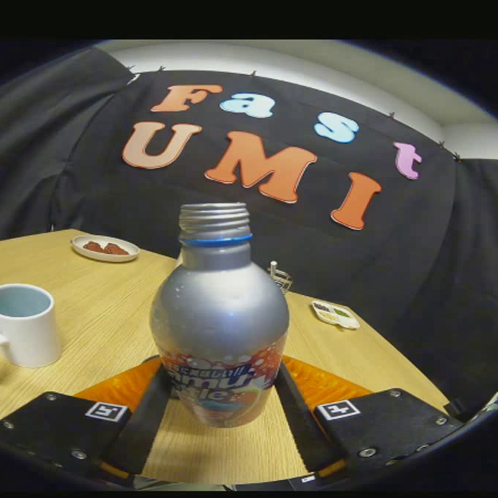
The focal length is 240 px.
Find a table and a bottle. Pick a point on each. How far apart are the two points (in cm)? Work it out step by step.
Table: pixel (106, 303), depth: about 40.9 cm
Bottle: pixel (219, 324), depth: about 8.9 cm
Difference in the image plane: about 21.3 cm
Depth difference = 40.9 - 8.9 = 32.0 cm
Total distance = sqrt(difference in the image plane^2 + depth difference^2) = sqrt(21.3^2 + 32.0^2) = 38.4 cm
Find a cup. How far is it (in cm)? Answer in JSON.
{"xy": [21, 324], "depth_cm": 15.2}
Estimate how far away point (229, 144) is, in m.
0.768
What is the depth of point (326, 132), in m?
0.691
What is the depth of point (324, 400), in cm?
8.3
